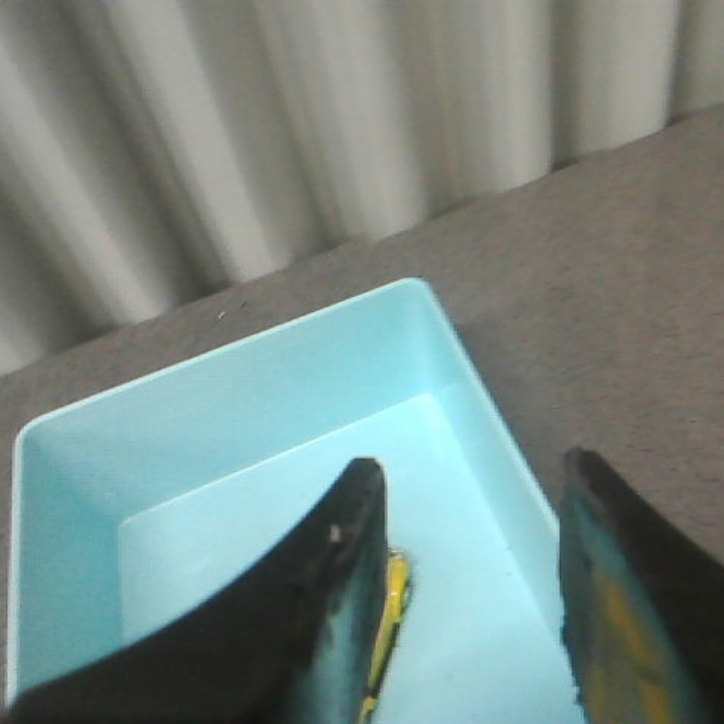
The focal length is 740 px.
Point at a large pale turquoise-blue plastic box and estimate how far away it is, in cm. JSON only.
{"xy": [159, 483], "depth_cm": 45.4}
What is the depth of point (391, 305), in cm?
43.7
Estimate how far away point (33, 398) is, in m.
0.55
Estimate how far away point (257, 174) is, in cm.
55.6
